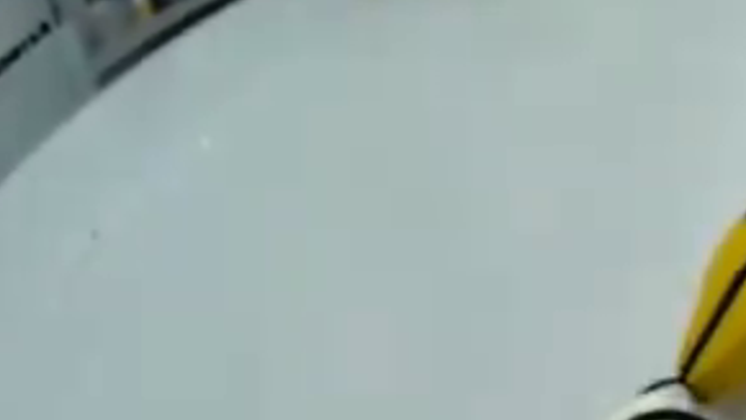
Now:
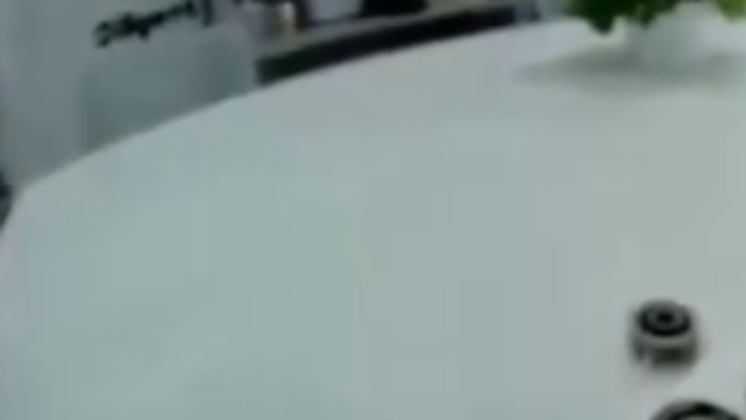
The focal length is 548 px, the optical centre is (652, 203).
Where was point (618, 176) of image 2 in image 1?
[516, 93]
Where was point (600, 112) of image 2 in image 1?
[479, 2]
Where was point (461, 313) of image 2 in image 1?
out of view
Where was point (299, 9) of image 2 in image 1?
out of view
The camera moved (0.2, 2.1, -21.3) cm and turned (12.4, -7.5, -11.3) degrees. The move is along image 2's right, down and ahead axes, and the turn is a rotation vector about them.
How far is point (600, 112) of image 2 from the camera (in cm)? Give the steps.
Match in image 1: (479, 2)
Lens distortion: too large to triangulate
Depth by eye ≈ 72.5 cm
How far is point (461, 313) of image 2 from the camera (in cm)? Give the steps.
Match in image 1: out of view, so can't triangulate
Depth by eye ≈ 34.6 cm
